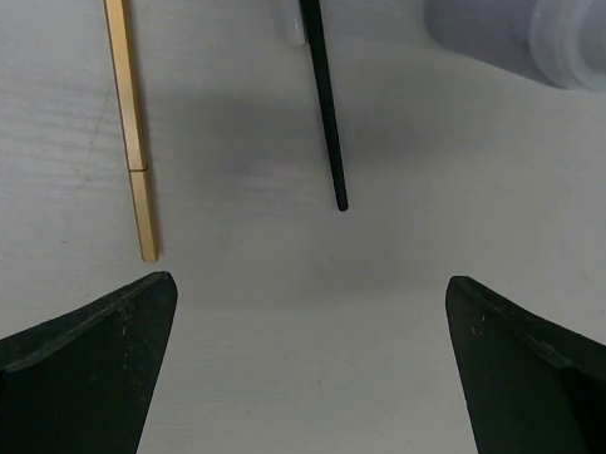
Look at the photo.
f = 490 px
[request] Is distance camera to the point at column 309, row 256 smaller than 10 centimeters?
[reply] Nope
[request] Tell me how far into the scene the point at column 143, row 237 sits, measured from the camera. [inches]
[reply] 7.8 inches
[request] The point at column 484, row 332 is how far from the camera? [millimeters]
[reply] 111 millimeters
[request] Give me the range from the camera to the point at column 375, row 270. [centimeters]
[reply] 22.2 centimeters
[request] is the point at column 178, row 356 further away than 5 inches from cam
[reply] Yep
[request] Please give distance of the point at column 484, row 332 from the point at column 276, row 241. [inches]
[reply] 4.4 inches
